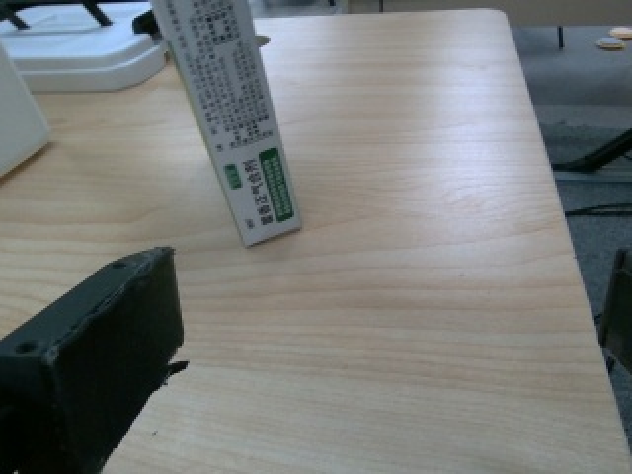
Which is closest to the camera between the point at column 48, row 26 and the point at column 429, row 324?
the point at column 429, row 324
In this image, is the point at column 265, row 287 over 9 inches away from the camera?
nope
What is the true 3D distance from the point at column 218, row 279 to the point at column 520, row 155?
6.6 inches
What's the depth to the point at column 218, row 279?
7.3 inches
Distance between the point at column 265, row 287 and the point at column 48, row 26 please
16.7 inches
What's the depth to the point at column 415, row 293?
6.4 inches
